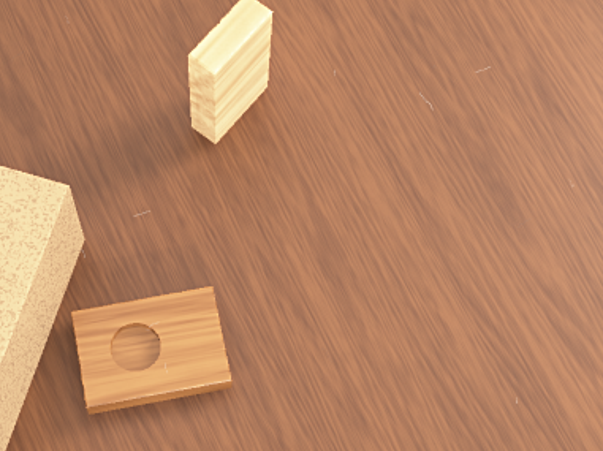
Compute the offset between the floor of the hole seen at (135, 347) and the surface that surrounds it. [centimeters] 0.5
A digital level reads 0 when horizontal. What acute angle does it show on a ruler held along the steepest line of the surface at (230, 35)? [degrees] 0
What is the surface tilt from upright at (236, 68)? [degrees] 0
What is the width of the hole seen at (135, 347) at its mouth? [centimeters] 2.2
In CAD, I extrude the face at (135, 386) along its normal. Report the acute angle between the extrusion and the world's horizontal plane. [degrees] 90
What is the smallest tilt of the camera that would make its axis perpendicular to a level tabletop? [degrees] 23
